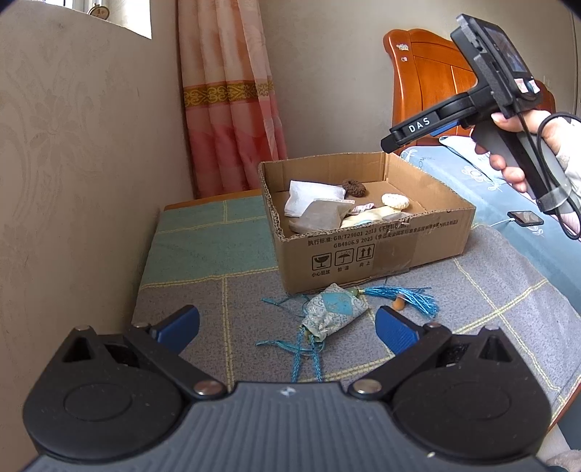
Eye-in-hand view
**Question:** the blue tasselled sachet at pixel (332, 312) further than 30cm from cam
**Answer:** No

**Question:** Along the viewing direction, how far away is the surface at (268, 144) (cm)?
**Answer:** 84.8cm

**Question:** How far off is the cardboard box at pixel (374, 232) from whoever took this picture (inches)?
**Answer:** 10.2in

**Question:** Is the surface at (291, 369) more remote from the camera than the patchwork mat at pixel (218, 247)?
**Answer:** No

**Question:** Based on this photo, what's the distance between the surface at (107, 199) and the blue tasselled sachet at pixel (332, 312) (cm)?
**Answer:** 28.8cm

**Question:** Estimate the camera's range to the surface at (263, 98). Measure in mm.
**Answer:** 775mm

